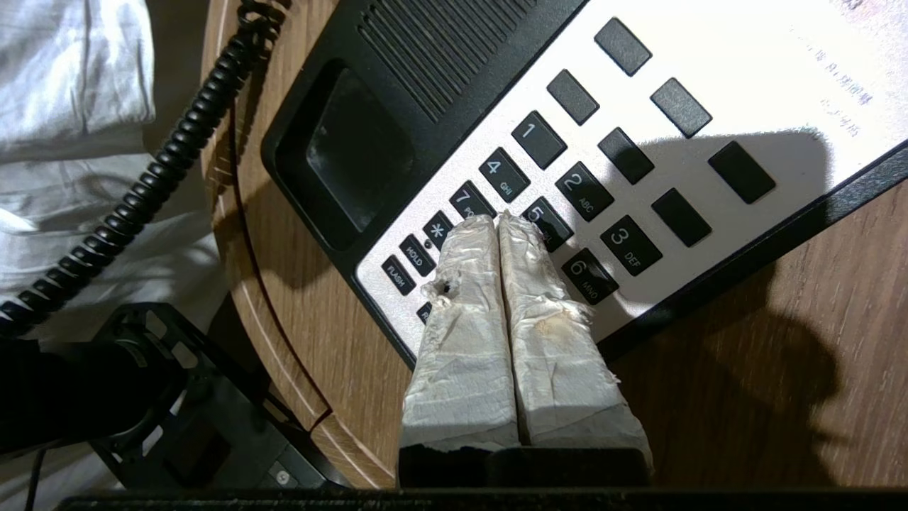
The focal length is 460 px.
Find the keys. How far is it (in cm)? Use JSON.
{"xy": [567, 185], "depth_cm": 12.9}
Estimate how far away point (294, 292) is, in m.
0.23
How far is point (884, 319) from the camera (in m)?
0.14
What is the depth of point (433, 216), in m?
0.15
